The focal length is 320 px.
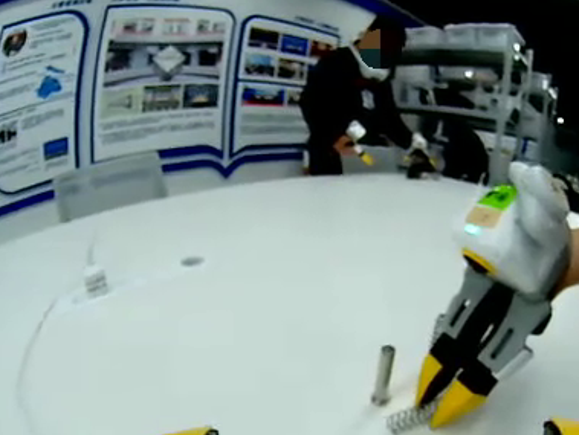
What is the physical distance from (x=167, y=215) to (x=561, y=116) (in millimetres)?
4902

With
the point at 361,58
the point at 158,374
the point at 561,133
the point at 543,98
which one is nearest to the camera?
the point at 158,374

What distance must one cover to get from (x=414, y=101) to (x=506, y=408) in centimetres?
265.7

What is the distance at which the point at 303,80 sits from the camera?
8.434 feet

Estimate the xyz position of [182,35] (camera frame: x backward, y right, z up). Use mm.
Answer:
(-1886, -800, 1245)

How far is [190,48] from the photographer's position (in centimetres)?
195.1

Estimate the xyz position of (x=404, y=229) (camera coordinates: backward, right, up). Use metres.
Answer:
(-0.699, 0.257, -0.024)

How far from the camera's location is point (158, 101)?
1.950 metres

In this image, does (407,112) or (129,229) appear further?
(407,112)

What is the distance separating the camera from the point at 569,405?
18.0 cm

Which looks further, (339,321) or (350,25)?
(350,25)

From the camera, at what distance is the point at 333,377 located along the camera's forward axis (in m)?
0.267

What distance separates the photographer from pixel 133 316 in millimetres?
369

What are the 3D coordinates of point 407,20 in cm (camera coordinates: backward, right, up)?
(-304.3, 112.4, 232.0)

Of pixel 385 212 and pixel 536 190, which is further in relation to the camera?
pixel 385 212

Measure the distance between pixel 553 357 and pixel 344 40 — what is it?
3037 millimetres

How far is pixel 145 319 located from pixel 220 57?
218.5cm

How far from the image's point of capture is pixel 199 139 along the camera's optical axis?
2.212m

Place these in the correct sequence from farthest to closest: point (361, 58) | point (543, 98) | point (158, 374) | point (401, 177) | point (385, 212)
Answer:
point (543, 98) → point (401, 177) → point (361, 58) → point (385, 212) → point (158, 374)

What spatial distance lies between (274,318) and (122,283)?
10.48 inches

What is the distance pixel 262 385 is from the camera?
26.2 cm

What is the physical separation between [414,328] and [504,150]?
2.382 m

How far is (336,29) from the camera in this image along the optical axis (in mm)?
2592
